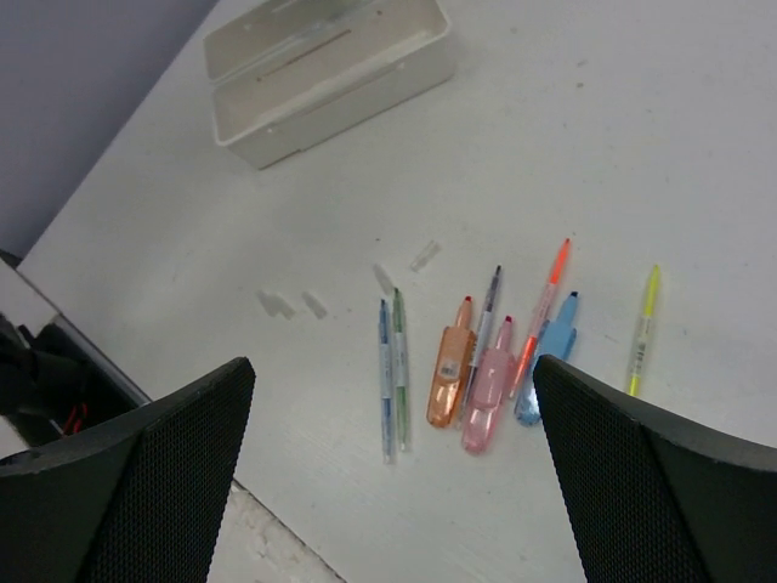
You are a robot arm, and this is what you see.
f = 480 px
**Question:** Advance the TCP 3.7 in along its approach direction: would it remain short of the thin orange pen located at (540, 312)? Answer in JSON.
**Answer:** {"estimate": true}

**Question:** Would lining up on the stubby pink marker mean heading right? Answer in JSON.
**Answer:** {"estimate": true}

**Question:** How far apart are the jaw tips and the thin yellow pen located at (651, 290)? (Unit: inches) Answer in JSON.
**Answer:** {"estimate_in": 11.7}

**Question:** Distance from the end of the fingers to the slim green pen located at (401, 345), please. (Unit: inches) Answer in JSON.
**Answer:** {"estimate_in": 10.7}

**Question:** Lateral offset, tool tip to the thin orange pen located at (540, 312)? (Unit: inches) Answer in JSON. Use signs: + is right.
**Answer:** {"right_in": 4.7}

